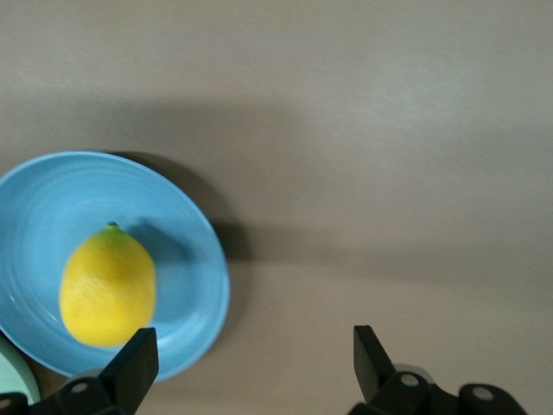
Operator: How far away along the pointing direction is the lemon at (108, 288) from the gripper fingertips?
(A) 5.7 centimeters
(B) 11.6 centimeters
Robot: A
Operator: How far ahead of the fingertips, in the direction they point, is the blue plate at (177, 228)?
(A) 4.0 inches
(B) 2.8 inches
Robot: A
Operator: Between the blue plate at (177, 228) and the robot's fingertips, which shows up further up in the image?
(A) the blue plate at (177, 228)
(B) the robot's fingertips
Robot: A
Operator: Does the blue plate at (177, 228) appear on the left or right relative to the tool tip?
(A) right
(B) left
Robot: B
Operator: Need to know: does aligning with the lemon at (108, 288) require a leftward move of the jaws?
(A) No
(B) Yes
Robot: B
